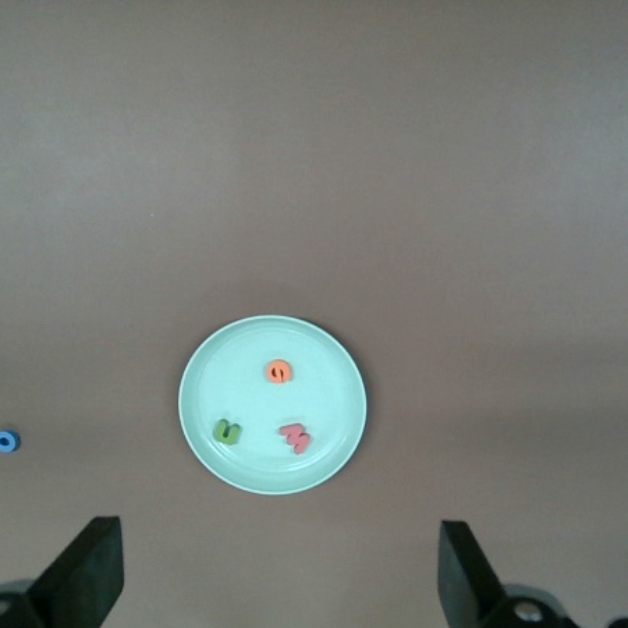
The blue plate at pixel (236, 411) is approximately 20 centimetres in width.
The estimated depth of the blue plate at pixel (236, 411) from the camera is 59 centimetres.
